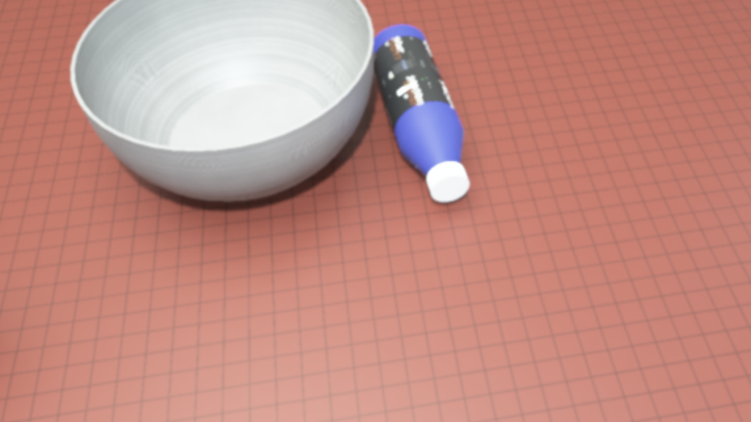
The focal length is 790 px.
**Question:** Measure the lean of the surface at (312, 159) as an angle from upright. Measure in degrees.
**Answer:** 15

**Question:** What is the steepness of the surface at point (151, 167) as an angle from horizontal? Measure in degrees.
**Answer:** 83

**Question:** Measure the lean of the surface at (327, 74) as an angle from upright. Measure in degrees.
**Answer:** 37

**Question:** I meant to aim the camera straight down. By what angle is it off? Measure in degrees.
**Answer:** 39

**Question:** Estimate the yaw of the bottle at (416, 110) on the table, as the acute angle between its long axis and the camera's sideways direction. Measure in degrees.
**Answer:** 77

